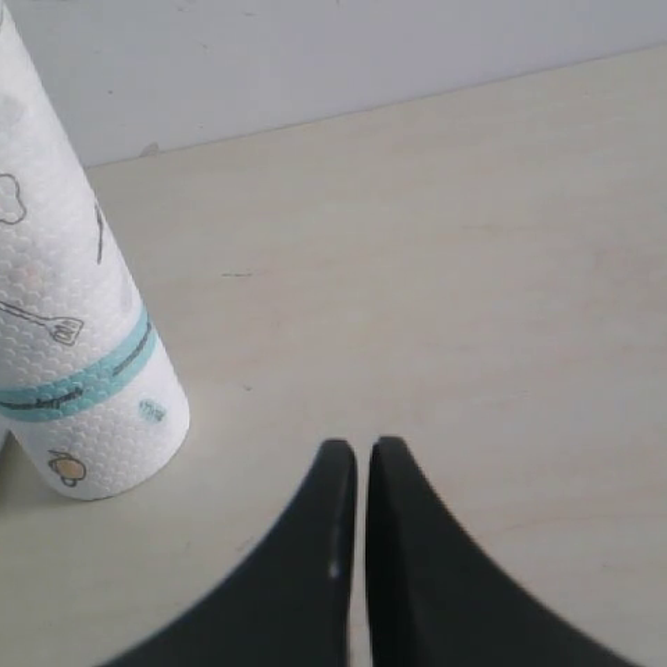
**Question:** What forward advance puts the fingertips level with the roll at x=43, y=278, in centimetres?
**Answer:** Close to 16.0 cm.

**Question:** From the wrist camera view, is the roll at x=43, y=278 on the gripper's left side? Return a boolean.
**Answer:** True

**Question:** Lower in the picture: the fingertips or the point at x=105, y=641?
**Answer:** In the picture, the point at x=105, y=641 appears lower than the fingertips.

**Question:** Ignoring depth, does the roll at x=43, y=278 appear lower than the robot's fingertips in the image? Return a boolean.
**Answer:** False.

